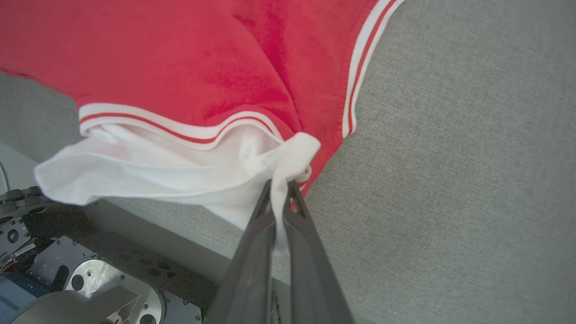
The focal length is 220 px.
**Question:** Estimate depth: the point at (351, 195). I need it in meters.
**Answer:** Its depth is about 0.163 meters.

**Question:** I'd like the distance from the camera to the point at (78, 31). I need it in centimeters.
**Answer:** Estimated at 15.6 centimeters.

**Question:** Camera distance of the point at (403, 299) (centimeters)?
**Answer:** Approximately 16.3 centimeters.

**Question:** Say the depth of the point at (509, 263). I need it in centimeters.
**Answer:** Estimated at 15.6 centimeters.

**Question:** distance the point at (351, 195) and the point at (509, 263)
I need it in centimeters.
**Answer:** 12.9 centimeters

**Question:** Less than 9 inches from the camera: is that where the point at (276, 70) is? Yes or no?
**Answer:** yes

